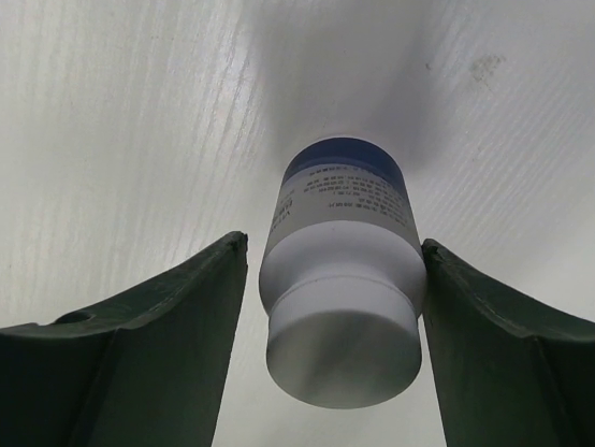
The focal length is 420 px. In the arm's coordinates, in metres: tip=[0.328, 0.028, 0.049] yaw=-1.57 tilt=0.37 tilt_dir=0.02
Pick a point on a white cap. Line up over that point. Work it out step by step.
White cap: pixel (344, 350)
Where the gripper would land: (329, 244)
Gap right in the image ≈ 0.005 m
Gap up in the image ≈ 0.005 m, ignoring height (the point only appears below the landing spot because of the viewpoint)
Image right, in the arm's axes = (cos(yaw), sin(yaw)) = (cos(-1.57), sin(-1.57)) = (0.001, -1.000)
Image up, in the arm's axes = (-sin(yaw), cos(yaw)) = (1.000, 0.001)
Move = gap right · image right + gap up · image up = 0.005 · (0.001, -1.000) + 0.005 · (1.000, 0.001) = (0.005, -0.005) m
Target = tip + move = (0.328, 0.028) + (0.005, -0.005) = (0.333, 0.023) m
Length of the move = √(0.005² + (-0.005)²) = 0.007 m
Lined up already (within 0.02 m)? 0.007 < 0.02, so yes
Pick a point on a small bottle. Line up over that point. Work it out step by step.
Small bottle: pixel (344, 274)
Where the gripper would land: (329, 244)
Gap right in the image ≈ 0.005 m
Gap up in the image ≈ 0.019 m, ignoring height (the point only appears below the landing spot because of the viewpoint)
Image right, in the arm's axes = (cos(yaw), sin(yaw)) = (cos(-1.57), sin(-1.57)) = (0.001, -1.000)
Image up, in the arm's axes = (-sin(yaw), cos(yaw)) = (1.000, 0.001)
Move = gap right · image right + gap up · image up = 0.005 · (0.001, -1.000) + 0.019 · (1.000, 0.001) = (0.019, -0.005) m
Target = tip + move = (0.328, 0.028) + (0.019, -0.005) = (0.347, 0.023) m
Length of the move = √(0.019² + (-0.005)²) = 0.01965 m
Lined up already (within 0.02 m)? 0.01965 < 0.02, so yes
